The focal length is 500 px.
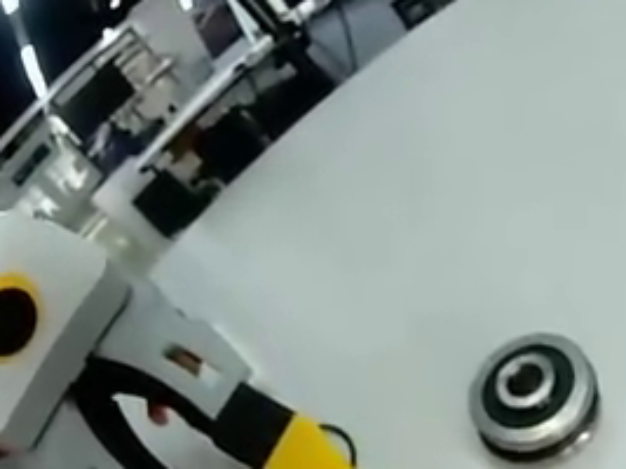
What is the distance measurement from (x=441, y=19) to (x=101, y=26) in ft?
17.31

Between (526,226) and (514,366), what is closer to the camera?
(514,366)

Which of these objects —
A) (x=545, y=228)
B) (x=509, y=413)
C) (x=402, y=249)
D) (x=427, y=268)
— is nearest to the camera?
(x=509, y=413)

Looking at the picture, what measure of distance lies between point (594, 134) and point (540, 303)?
12.7 centimetres

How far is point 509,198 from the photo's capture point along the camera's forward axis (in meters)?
0.25

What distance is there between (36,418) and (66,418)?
0.039 feet

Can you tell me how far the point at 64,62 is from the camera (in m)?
4.79

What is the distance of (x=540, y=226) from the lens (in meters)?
0.22

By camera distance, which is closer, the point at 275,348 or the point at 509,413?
the point at 509,413

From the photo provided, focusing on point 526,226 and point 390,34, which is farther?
point 390,34

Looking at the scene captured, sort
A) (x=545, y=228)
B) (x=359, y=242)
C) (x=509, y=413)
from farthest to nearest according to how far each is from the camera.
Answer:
(x=359, y=242) > (x=545, y=228) > (x=509, y=413)

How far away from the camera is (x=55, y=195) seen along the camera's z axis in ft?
16.48

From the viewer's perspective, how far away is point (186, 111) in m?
0.67

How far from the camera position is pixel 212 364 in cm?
15.5

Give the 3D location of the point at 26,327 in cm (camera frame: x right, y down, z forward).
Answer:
(-9.2, 2.4, 13.7)

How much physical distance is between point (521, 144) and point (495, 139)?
25 millimetres

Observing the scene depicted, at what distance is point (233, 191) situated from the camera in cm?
61.3

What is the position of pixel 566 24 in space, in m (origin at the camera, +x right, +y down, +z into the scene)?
(0.231, -0.217, 0.406)

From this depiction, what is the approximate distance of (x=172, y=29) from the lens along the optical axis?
4813mm

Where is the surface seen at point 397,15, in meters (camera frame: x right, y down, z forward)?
(0.331, -0.973, 1.997)

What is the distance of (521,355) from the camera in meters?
0.15

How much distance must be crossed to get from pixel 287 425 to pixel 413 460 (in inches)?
2.28

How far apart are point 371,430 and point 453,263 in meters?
0.09
